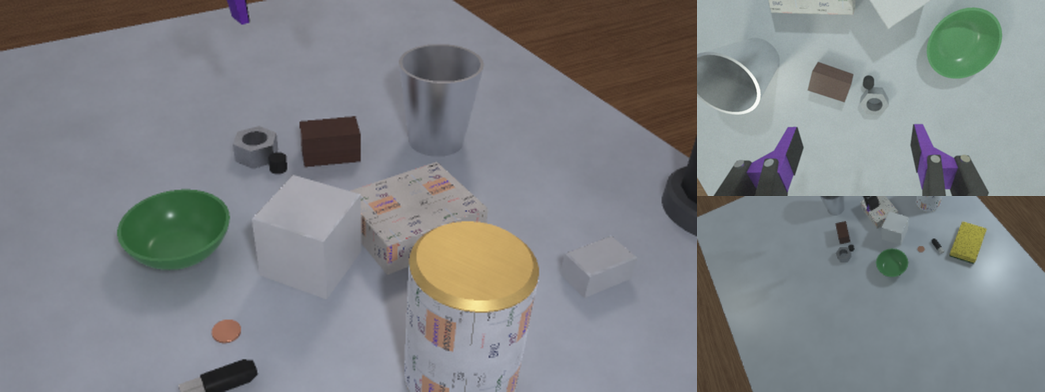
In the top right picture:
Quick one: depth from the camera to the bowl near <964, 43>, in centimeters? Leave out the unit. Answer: 28.0
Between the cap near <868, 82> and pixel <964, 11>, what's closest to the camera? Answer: pixel <964, 11>
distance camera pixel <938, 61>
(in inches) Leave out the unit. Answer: 11.2
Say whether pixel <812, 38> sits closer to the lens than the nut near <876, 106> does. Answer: Yes.
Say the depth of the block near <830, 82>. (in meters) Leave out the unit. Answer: 0.286
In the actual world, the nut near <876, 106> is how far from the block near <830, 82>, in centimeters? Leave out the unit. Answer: 8.8
